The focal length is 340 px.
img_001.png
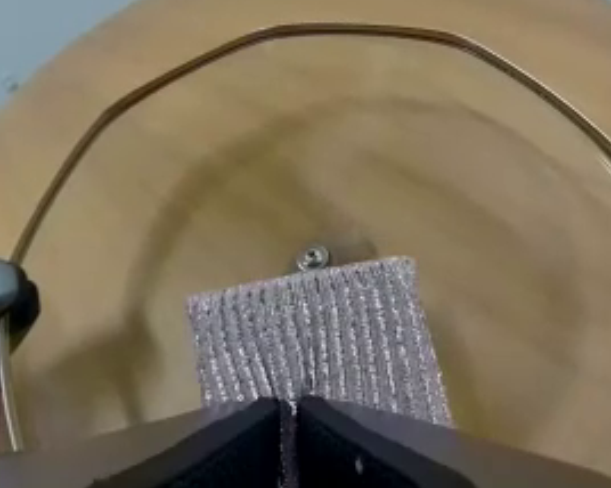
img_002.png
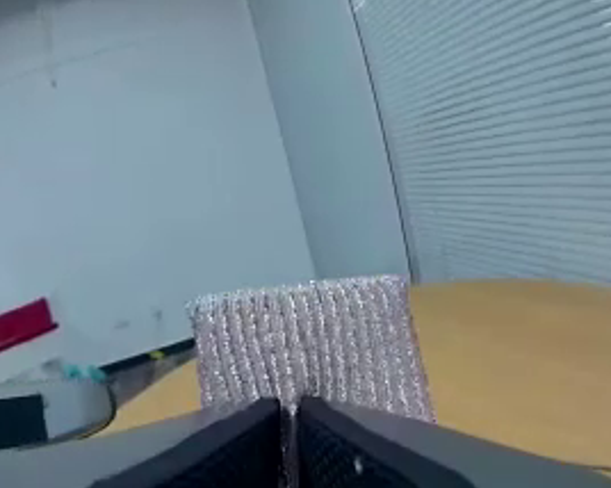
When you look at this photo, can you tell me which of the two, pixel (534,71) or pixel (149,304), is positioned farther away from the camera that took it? pixel (149,304)
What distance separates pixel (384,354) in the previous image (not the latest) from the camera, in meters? 0.124 m
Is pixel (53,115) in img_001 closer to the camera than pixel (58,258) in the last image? yes
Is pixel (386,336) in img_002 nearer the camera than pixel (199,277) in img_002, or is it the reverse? pixel (386,336) in img_002
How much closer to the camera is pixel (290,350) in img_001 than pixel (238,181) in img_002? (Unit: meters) 1.923 m
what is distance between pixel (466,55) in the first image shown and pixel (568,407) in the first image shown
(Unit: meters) 0.273 m
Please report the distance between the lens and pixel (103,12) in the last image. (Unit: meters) 1.690 m
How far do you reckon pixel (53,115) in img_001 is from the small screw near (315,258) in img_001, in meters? 0.389 m
